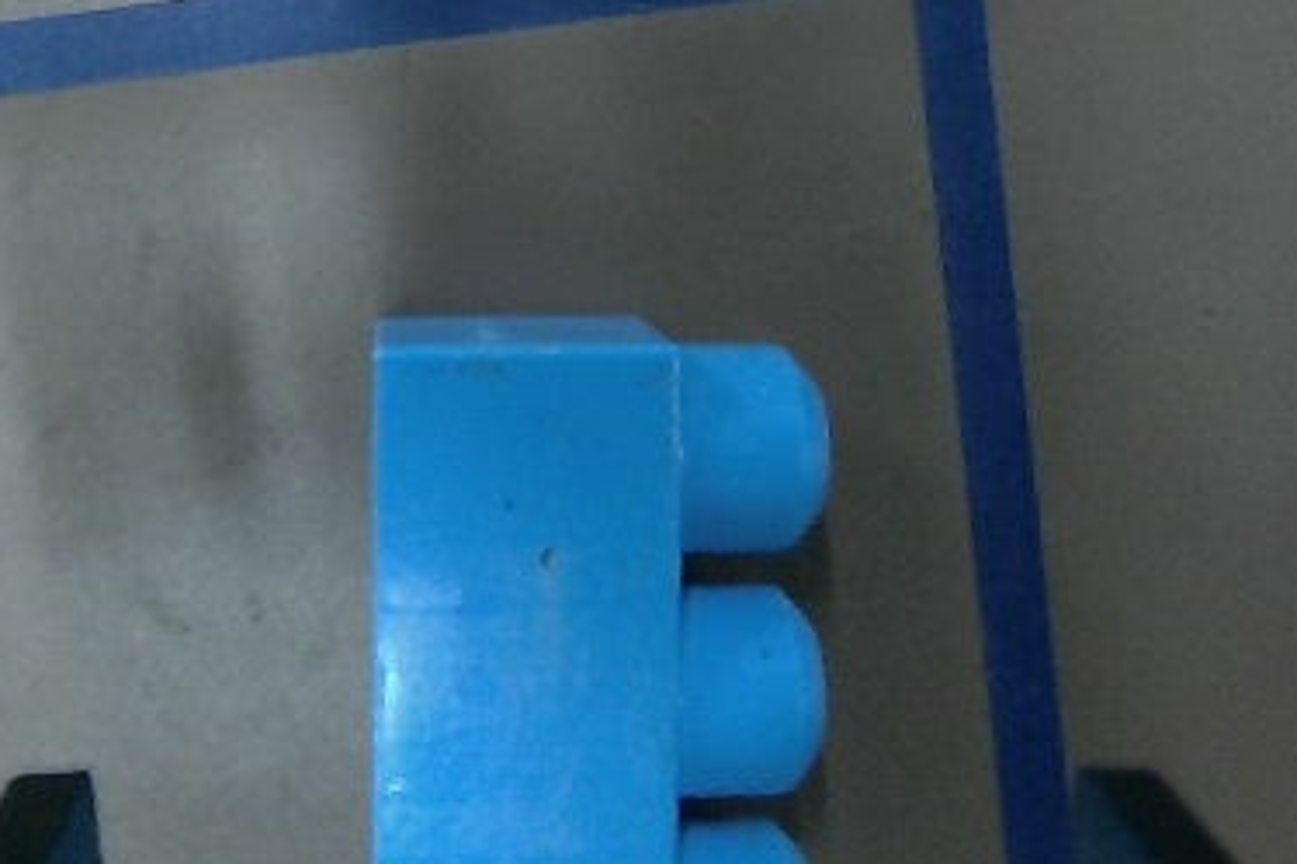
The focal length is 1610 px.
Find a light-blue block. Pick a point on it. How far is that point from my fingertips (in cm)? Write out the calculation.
Where the fingertips would meet: at (595, 798), depth ≈ 16.0 cm
Light-blue block: at (567, 692), depth ≈ 19.7 cm
Forward = object depth - fingertip depth = 19.7 - 16.0 = 3.7 cm
Right of the fingertips ≈ -0.1 cm
Down from the fingertips ≈ 0.0 cm
Distance = √(forward² + right² + down²) = √(3.7² + (-0.1)² + 0.0²) = 3.7 cm
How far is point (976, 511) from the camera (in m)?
0.23
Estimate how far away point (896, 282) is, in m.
0.23
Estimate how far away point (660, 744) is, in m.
0.20
